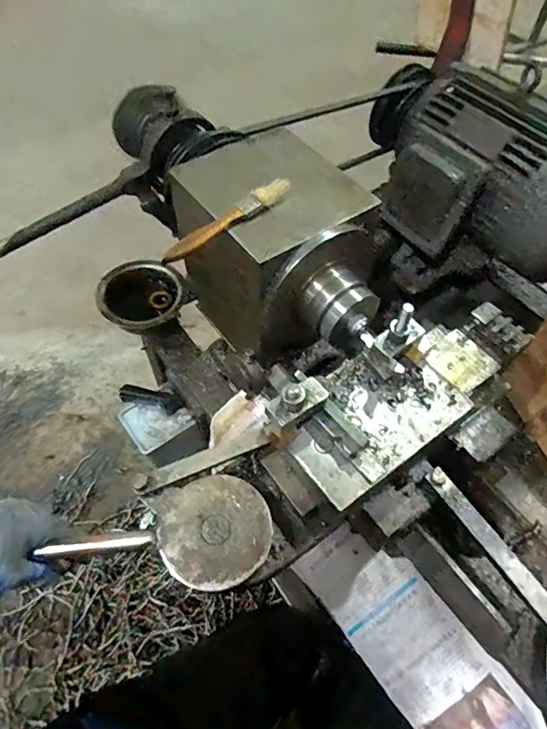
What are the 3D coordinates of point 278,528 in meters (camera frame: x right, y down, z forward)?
(0.005, 0.156, 0.458)

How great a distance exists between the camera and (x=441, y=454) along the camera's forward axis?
530 millimetres

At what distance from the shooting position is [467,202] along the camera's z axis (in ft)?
2.004

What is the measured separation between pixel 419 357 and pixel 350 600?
284mm

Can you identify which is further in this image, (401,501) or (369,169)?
(369,169)

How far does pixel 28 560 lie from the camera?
1.385 feet

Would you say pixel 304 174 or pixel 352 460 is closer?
pixel 352 460

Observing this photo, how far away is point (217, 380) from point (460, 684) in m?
0.476

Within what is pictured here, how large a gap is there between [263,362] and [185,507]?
20.7 cm

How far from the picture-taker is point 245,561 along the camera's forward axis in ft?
1.352

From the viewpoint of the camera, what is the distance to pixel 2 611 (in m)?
1.153

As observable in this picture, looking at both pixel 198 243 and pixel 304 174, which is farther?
pixel 304 174

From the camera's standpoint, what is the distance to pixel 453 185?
0.593m

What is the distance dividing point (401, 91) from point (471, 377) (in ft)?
1.569

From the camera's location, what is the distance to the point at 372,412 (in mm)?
465

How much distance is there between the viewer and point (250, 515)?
43.2 cm

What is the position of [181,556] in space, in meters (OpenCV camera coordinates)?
(-0.081, 0.169, 0.420)

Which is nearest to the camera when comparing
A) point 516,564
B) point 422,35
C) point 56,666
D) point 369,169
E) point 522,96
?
point 516,564

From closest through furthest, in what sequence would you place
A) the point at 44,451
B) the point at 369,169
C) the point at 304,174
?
1. the point at 304,174
2. the point at 369,169
3. the point at 44,451

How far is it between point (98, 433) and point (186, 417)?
0.785 meters

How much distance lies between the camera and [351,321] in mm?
486

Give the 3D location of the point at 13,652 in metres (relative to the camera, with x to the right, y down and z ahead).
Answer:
(-0.605, 0.669, 1.114)

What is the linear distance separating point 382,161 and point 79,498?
1140 millimetres
